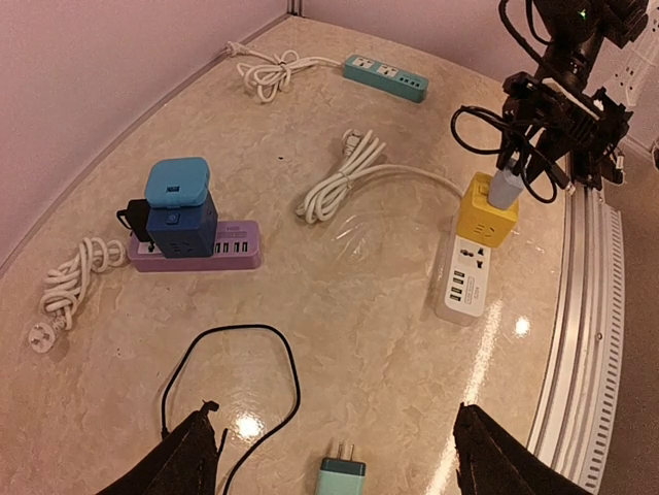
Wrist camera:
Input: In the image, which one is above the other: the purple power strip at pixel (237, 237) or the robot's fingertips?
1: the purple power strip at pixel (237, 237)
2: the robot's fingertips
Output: 1
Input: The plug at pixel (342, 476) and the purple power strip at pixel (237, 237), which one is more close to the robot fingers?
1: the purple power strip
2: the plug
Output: 2
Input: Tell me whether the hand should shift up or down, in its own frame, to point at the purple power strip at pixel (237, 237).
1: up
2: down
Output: 2
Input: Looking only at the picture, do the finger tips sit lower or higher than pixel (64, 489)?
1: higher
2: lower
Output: 1
